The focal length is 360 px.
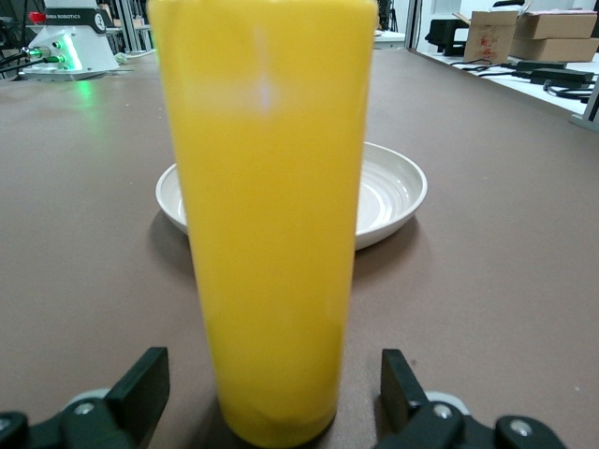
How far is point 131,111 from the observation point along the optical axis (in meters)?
0.579

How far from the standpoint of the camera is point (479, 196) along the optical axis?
30.2cm

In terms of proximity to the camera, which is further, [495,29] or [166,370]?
[495,29]

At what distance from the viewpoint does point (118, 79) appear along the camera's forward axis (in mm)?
875

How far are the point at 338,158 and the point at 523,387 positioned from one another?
0.137m

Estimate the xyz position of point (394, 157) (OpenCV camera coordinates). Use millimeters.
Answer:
(80, -59, 311)

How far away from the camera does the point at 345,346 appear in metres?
0.168

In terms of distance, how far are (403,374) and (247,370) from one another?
0.185ft

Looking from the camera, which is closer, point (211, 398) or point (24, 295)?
point (211, 398)

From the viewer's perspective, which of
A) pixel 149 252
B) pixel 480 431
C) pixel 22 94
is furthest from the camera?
pixel 22 94

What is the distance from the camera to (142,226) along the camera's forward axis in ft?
0.871

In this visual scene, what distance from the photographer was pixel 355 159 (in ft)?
0.269

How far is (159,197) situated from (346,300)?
17.9 centimetres

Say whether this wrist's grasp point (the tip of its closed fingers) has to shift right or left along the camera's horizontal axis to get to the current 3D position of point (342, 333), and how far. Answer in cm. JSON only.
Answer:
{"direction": "right", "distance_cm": 2.3}

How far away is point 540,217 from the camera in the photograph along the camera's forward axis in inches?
10.67

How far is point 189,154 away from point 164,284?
5.99 inches

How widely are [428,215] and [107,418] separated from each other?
0.239 meters

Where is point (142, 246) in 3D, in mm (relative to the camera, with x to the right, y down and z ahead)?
(-107, 14, 243)

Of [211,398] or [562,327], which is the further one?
[562,327]

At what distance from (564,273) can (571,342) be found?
2.35 inches

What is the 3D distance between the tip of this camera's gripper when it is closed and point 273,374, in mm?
64

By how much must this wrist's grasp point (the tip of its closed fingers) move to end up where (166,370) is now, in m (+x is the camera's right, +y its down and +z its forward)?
(-0.045, 0.000, -0.015)

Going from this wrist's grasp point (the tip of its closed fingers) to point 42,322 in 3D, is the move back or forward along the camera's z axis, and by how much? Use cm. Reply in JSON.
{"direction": "forward", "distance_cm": 1.9}

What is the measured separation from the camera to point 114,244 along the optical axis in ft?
0.802

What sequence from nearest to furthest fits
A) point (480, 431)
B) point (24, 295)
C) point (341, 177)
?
point (341, 177) < point (480, 431) < point (24, 295)

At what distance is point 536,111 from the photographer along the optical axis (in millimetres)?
567

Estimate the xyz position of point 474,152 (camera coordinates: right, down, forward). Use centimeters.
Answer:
(19.1, -8.1, 39.8)
